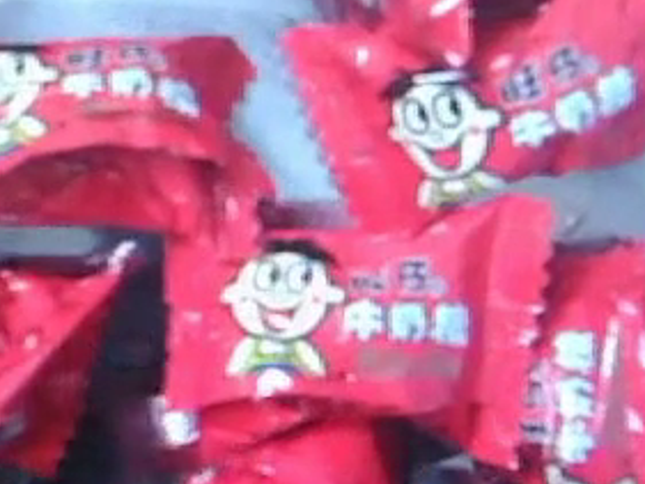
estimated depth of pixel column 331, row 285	0.12 metres
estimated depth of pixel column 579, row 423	0.12 metres
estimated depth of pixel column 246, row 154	0.13 metres
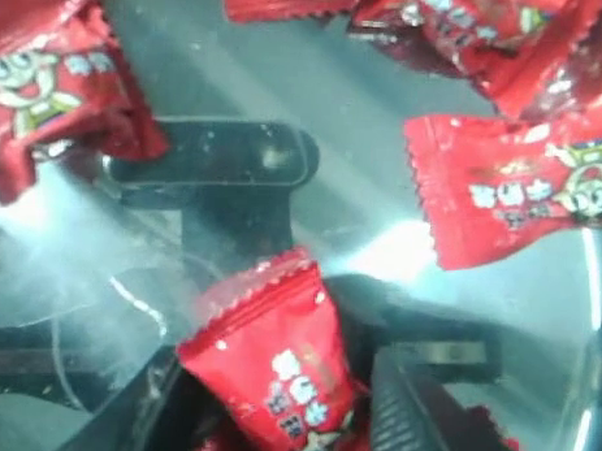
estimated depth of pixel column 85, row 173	0.12 metres
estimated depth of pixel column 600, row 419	0.13 metres
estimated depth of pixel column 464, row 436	0.09 metres
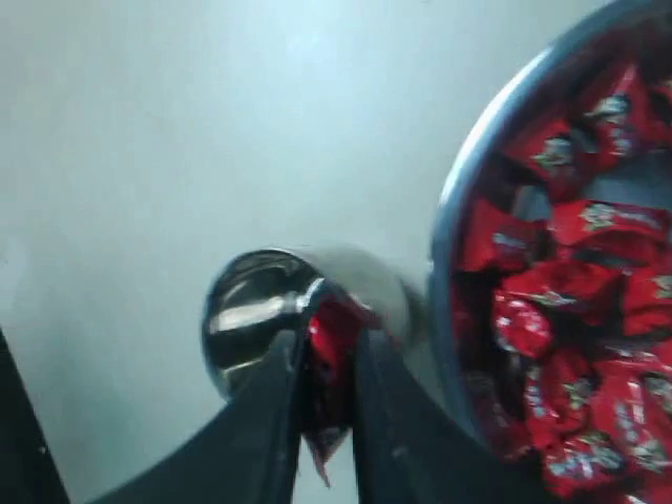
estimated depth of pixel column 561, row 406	0.20 metres
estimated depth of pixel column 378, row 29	0.26 metres
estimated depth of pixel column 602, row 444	0.20 metres
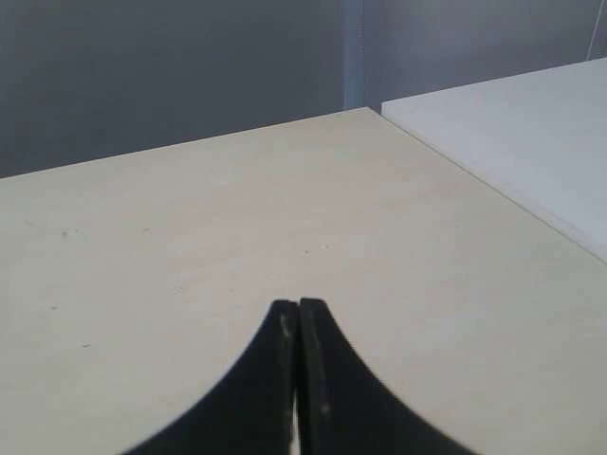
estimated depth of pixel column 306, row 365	0.09 metres
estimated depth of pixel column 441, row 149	0.58 metres
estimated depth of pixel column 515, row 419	0.28 metres
